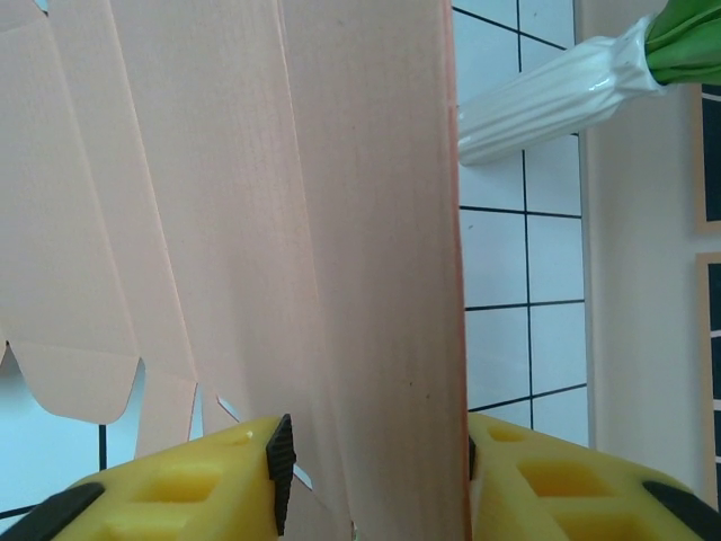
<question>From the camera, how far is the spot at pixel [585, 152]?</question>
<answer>That's 0.538 m.</answer>
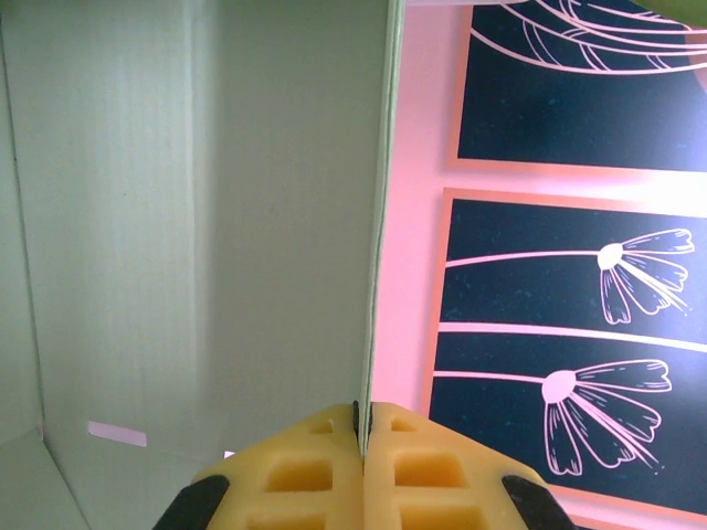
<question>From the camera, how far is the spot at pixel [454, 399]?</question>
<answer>That's 0.500 m.</answer>
